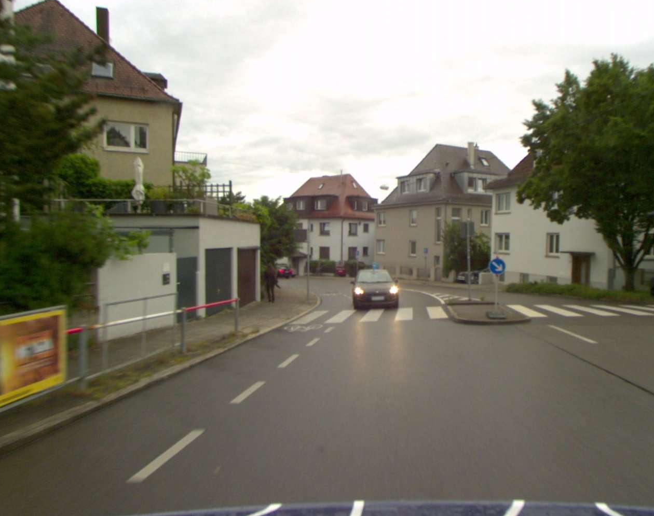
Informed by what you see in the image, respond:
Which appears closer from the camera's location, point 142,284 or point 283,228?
point 142,284

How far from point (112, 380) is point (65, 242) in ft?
8.20

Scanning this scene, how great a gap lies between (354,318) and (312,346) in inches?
191

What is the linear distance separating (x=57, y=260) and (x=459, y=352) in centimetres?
677

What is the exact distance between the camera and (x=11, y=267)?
7.14m

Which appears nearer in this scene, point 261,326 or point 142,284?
point 142,284

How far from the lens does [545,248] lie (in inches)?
1191

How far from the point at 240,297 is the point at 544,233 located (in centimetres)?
2210

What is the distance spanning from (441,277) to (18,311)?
126 feet

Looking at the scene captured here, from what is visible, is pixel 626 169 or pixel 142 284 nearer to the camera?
pixel 142 284

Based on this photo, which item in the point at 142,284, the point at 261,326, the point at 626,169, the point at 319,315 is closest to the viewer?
the point at 142,284

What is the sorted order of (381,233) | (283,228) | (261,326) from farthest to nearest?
(381,233) → (283,228) → (261,326)

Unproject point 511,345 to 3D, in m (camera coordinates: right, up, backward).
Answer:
(3.59, -1.68, -8.82)

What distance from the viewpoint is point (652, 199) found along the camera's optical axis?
60.9 feet

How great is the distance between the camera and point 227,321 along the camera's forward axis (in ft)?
46.7

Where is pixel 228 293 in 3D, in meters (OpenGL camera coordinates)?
(-3.19, -1.19, -16.00)

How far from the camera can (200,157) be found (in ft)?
81.5

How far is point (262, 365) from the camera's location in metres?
8.30

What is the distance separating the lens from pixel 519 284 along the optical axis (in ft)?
90.9

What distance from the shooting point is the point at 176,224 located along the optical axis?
13.8m

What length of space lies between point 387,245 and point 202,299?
38.3 metres

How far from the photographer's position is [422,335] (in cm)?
1076

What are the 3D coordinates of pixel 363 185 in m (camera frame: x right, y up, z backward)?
(5.12, 9.52, -62.57)
